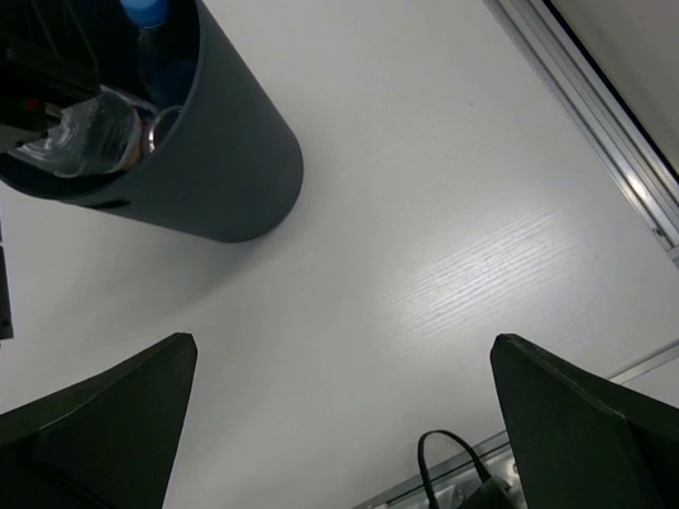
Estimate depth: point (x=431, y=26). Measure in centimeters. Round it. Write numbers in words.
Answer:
Fifty-four centimetres
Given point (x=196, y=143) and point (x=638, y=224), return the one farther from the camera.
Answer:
Point (x=638, y=224)
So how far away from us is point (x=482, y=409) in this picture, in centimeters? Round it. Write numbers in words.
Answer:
Forty-seven centimetres
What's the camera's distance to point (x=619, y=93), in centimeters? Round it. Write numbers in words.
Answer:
Fifty-one centimetres
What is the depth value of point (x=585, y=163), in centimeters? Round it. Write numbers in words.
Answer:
Forty-eight centimetres
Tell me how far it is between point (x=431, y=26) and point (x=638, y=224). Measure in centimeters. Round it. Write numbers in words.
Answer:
Thirty centimetres
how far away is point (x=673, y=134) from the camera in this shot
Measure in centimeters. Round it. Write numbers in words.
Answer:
Forty-six centimetres
